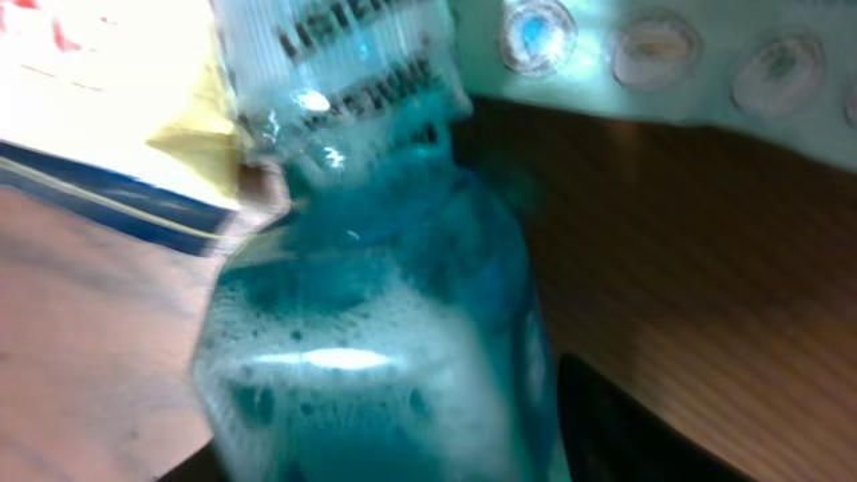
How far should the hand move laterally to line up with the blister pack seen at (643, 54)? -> 3.4 cm right.
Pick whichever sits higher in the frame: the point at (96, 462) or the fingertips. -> The fingertips.
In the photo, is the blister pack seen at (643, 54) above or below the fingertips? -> Above.
